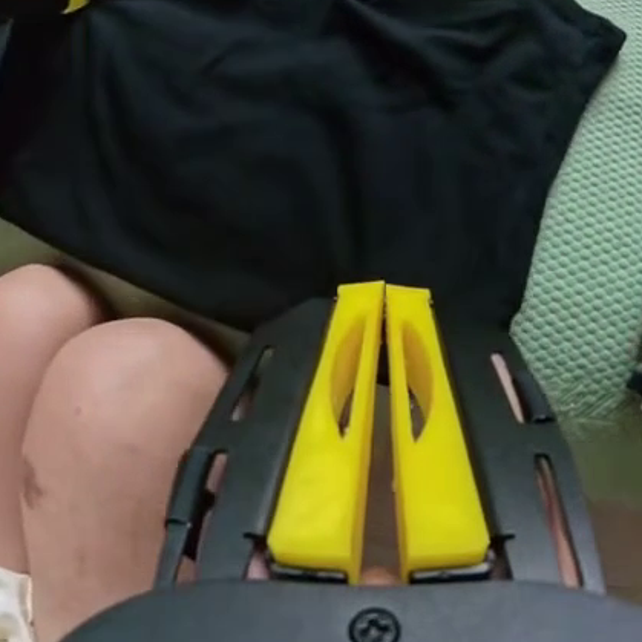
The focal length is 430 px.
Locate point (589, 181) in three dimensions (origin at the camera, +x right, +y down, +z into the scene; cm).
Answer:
(16.6, -8.8, 22.4)

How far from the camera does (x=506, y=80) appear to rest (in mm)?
218

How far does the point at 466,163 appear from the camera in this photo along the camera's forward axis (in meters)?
0.225

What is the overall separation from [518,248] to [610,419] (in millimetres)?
122

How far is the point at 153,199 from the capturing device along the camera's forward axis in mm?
281

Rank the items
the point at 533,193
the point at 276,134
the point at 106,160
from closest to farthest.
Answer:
1. the point at 533,193
2. the point at 276,134
3. the point at 106,160

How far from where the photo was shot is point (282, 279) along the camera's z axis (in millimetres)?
253

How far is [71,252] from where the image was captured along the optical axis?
1.013ft

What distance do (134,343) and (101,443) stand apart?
0.212ft

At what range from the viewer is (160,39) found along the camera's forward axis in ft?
0.969

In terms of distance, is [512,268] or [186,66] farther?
[186,66]

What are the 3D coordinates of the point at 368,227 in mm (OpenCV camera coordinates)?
(27, -54, 240)

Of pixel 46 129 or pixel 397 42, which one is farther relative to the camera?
pixel 46 129

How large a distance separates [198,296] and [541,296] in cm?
21.0

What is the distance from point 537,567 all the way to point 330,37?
1.022 feet

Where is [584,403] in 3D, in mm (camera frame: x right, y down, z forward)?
(157, 51, 222)

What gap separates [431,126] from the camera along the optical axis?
0.231 meters

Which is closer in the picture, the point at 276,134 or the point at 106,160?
the point at 276,134

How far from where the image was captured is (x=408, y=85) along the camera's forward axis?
237 mm

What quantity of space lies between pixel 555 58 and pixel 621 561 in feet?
2.728

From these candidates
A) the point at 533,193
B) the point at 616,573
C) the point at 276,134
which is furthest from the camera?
the point at 616,573

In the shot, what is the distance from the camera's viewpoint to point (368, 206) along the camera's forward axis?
0.240 m

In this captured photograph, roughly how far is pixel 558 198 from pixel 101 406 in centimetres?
28.9
